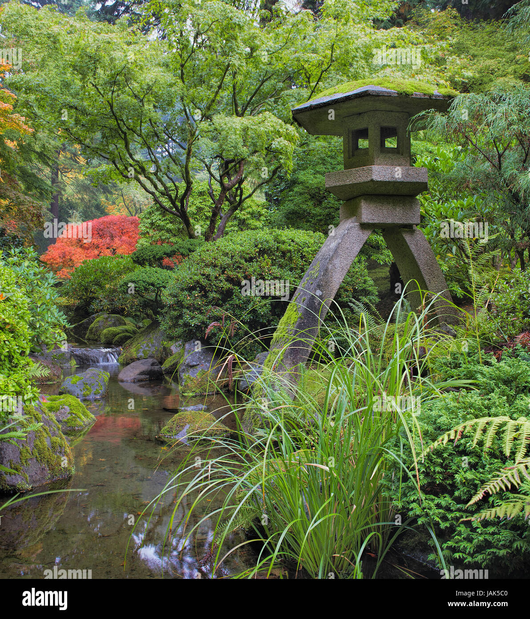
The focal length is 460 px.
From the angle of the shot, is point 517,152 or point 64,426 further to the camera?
point 64,426

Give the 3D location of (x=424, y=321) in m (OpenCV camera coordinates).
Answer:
(1.89, 0.15, 5.41)

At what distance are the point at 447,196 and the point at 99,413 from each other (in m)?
5.80

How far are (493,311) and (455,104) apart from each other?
220cm

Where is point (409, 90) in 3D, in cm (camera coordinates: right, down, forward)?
(145, -220, 457)

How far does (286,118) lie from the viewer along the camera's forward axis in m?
10.7

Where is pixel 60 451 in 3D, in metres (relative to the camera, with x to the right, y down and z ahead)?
(-1.87, 1.30, 4.16)

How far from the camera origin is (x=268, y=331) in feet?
25.6

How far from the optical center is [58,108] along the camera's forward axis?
9.78 m

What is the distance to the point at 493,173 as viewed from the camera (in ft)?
15.1

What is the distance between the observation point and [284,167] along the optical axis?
384 inches

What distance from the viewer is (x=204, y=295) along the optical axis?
7547mm

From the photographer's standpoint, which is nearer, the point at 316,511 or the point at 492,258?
the point at 316,511

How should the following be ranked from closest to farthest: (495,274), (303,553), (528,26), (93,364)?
(303,553), (495,274), (528,26), (93,364)

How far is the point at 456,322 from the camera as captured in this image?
5.20 meters

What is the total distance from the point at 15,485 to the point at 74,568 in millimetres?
1437

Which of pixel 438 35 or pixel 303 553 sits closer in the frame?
pixel 303 553

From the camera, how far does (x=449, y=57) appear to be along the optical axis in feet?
39.0

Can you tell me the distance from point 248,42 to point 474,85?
22.2 feet

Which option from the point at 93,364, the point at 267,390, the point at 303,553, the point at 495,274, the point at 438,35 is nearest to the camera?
the point at 303,553

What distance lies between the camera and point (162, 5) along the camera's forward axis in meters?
9.59

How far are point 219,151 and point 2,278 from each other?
6948 mm

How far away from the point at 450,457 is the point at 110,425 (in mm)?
4553
